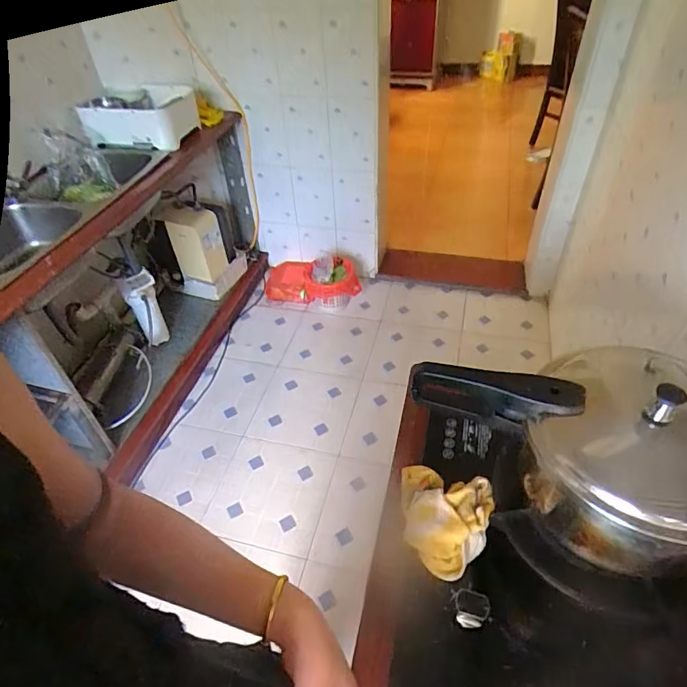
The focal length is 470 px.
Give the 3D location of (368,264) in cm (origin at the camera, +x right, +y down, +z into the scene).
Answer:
(11.7, -37.3, 219.0)

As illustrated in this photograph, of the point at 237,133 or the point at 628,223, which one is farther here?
the point at 237,133

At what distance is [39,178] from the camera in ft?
4.57

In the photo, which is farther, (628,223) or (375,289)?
(375,289)

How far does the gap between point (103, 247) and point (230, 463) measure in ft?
2.87

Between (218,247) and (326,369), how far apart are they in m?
0.68

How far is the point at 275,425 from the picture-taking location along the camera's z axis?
1.72 meters

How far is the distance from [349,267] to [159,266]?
810 mm

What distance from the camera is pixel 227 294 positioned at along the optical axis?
6.720 ft

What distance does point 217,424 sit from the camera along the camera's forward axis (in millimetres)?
1739

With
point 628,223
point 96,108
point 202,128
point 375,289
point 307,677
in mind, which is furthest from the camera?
point 375,289

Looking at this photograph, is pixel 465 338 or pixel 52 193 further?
pixel 465 338

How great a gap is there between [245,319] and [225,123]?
32.29 inches

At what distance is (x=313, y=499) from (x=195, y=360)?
781 mm

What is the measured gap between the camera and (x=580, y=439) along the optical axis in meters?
0.59

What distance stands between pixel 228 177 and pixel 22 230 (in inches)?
34.70

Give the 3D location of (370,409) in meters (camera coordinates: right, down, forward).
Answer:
(0.100, 0.247, 1.732)

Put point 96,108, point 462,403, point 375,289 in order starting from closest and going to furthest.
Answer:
point 462,403, point 96,108, point 375,289

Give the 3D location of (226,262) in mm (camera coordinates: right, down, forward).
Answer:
(-502, -347, 2001)

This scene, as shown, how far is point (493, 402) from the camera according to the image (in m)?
0.53

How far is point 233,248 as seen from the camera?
2090 millimetres

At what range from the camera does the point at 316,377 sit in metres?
1.87

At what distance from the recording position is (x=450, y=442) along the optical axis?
723mm
